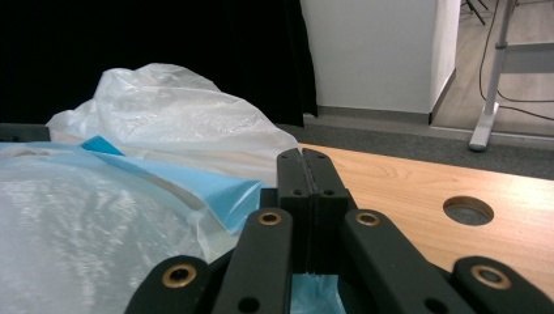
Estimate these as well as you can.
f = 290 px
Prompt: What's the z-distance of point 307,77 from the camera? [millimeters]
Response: 1891 mm

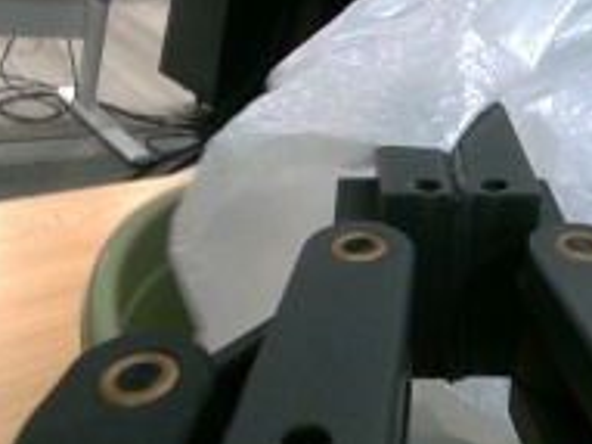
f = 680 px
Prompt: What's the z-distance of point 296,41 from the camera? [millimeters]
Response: 1757 mm

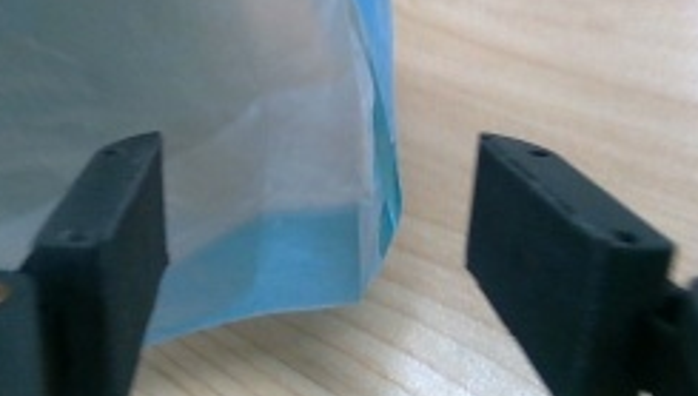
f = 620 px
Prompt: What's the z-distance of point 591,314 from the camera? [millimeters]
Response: 80 mm

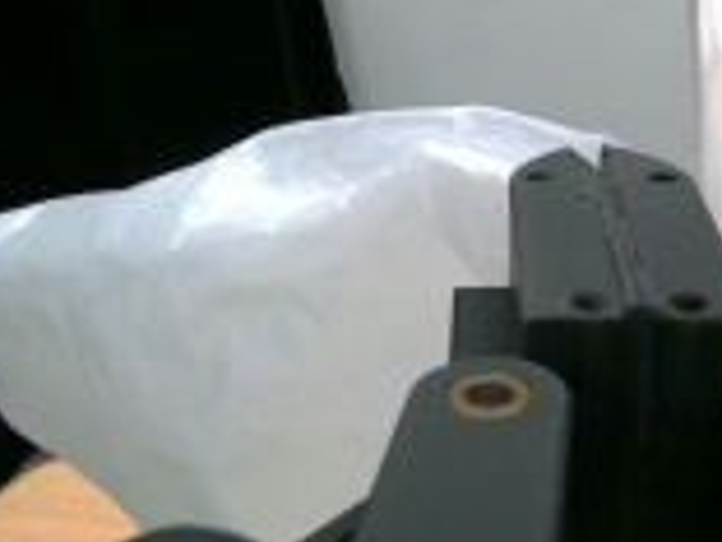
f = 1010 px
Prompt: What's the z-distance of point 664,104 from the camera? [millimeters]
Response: 1777 mm

